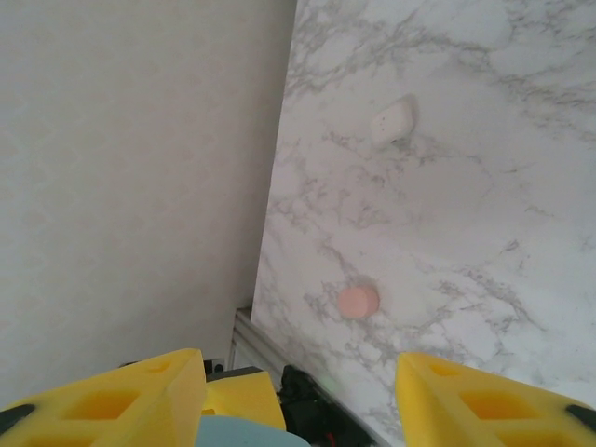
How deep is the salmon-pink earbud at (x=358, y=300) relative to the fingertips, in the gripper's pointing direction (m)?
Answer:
approximately 0.311 m
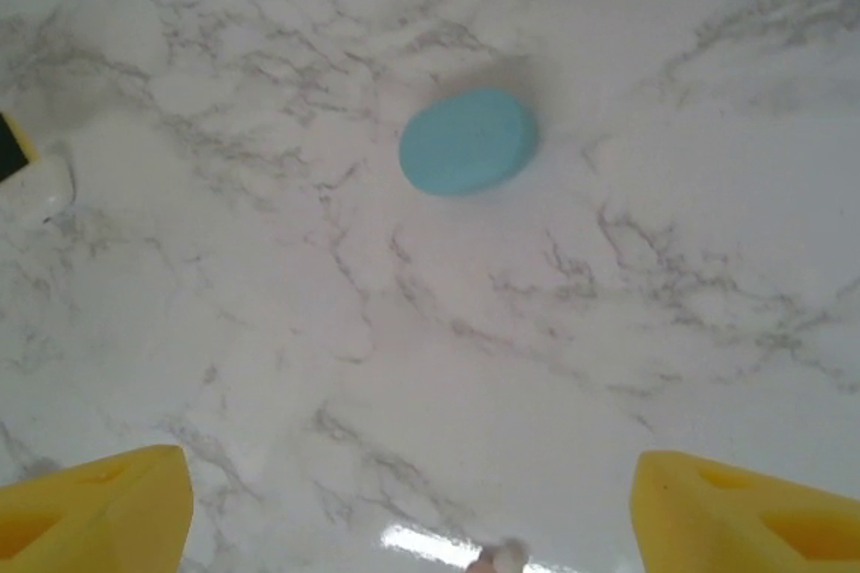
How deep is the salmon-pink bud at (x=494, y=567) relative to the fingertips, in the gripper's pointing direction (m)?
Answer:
approximately 0.103 m
